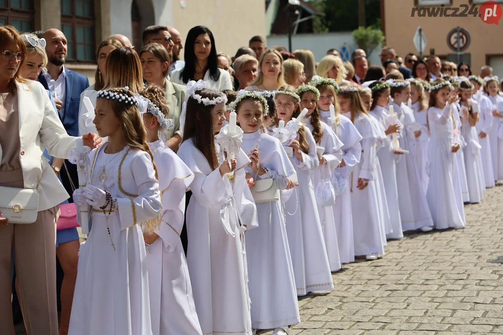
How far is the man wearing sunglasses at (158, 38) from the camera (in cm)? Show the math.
Endpoints: (142, 39), (172, 39)
Real span ≈ 31.8 cm
Span in the image = 172 - 142 = 30 px
Focal length ≈ 770 px
Distance = focal length × real span / span in the image = 770 × 31.8 / 30 = 816.2 cm
